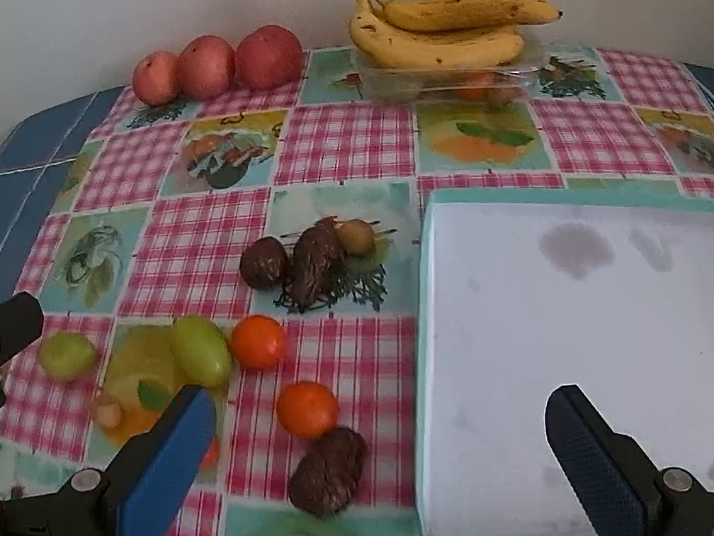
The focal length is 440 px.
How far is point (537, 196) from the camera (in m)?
0.307
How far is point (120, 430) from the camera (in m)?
0.263
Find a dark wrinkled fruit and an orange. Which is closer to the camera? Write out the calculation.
Dark wrinkled fruit: pixel (326, 478), depth ≈ 21.3 cm
Orange: pixel (307, 408), depth ≈ 23.7 cm
Depths: 21.3 < 23.7
Closer to the camera: dark wrinkled fruit
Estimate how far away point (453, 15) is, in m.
0.368
